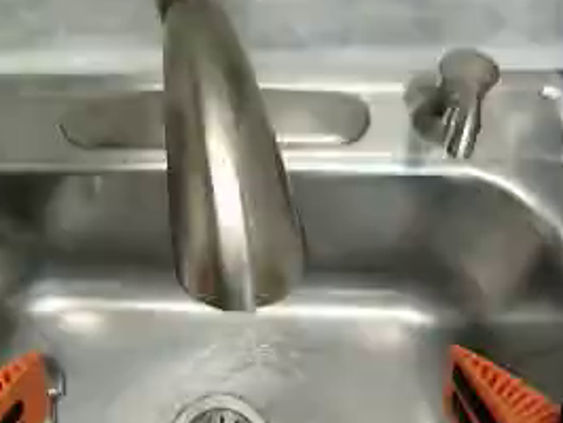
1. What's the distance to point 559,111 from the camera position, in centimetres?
44.6 cm
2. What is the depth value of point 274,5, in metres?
0.438 m
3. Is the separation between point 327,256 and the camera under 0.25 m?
No
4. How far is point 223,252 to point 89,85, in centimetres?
35.1 cm
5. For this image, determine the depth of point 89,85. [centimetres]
46.1 cm
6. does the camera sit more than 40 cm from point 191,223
No
